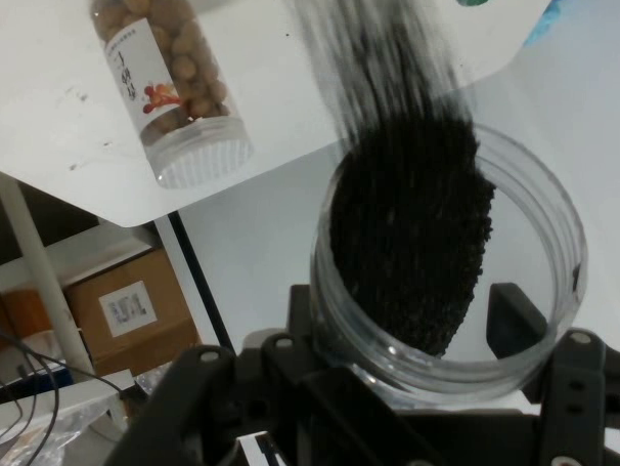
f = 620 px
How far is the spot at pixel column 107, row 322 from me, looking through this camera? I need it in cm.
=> The spot at pixel column 107, row 322 sits about 137.0 centimeters away.
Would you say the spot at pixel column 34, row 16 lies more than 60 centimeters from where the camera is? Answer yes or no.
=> no
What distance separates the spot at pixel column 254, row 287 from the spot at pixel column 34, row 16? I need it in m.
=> approx 0.859 meters
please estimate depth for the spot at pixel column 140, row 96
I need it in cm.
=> The camera is 36.9 centimeters from the spot at pixel column 140, row 96.
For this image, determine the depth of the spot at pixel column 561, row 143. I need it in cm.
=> Maybe 107.5 centimeters.
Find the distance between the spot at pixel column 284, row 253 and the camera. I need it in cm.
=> 118.3 centimeters, roughly.
